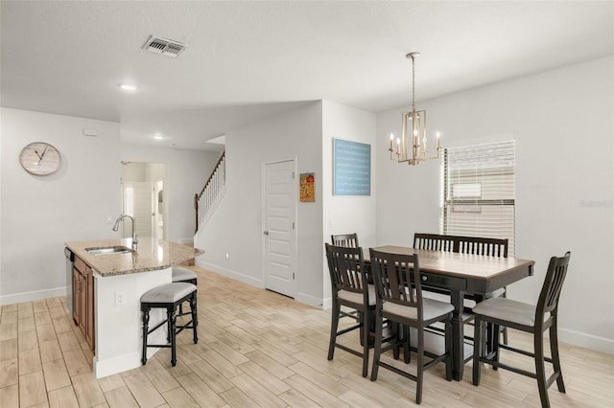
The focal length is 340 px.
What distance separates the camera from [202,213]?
7785mm

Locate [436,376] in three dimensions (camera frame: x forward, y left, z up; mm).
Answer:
(2764, -1042, -1388)

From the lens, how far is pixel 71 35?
2725 millimetres

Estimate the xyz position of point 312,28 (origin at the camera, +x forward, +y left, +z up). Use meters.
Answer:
(2.63, -0.04, 1.34)

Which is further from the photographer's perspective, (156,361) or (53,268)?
(53,268)

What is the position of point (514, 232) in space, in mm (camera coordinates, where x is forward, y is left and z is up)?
(3822, -2303, -314)

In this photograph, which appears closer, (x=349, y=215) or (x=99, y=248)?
(x=99, y=248)

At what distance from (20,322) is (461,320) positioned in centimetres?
480

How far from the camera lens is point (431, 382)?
2.68 m

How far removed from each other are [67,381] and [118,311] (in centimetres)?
62

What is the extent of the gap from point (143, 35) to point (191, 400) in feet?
9.15

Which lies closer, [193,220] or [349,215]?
[349,215]

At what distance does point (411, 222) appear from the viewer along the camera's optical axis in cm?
476

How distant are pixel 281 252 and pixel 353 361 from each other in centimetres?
241

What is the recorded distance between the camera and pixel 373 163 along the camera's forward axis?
5.20 metres

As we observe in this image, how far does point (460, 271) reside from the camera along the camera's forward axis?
2566mm

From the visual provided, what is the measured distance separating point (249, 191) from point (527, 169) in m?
3.98

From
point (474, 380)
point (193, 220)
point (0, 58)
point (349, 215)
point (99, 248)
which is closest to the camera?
point (474, 380)

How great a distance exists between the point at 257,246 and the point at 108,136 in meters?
3.03

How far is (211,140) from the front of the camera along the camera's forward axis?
759 centimetres

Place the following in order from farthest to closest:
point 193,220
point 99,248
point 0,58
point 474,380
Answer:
point 193,220, point 99,248, point 0,58, point 474,380

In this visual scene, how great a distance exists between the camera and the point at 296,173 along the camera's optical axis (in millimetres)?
4891

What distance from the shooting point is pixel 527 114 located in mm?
3709
